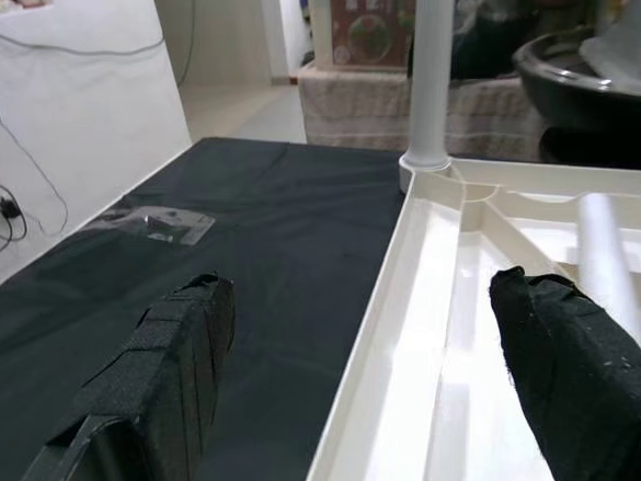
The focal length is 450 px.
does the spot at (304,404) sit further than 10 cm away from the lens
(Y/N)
Y

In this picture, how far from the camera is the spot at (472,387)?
25.3 cm

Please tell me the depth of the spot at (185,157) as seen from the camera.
61.1 cm

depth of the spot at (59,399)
29.2 cm

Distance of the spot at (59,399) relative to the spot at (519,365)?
30.6 cm

